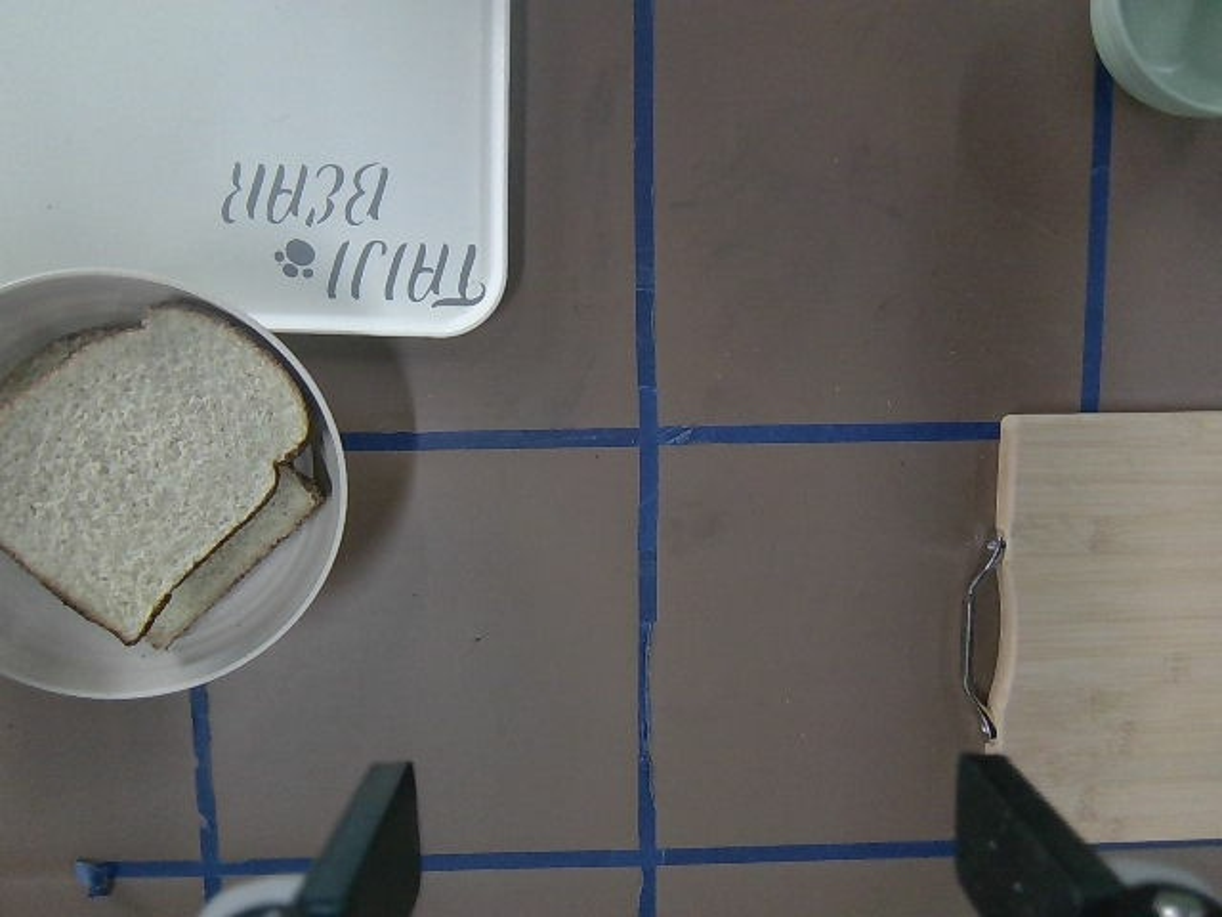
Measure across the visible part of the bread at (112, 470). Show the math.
True span: about 15.2 cm
Edges: (24, 566), (242, 330)
Span in pixels = sqrt((242 - 24)^2 + (566 - 330)^2) = 321 px
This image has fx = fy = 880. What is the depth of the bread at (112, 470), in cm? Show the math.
Distance from the camera = focal length * true span / span in pixels = 880 * 15.2 / 321 = 41.7 cm
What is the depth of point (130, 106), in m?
0.440
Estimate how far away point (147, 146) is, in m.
0.443
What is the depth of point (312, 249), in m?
0.452
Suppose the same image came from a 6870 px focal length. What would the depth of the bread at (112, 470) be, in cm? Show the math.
Distance from the camera = focal length * true span / span in pixels = 6870 * 15.2 / 321 = 325.3 cm
